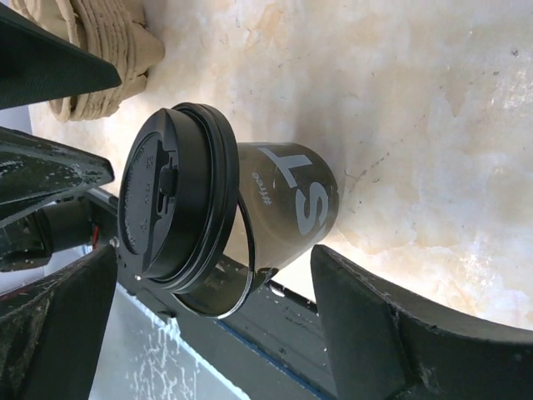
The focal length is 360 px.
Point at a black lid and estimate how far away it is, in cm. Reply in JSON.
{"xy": [180, 175], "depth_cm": 13.7}
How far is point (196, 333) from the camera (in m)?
0.36
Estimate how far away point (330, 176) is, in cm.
20.7
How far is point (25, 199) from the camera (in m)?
0.16
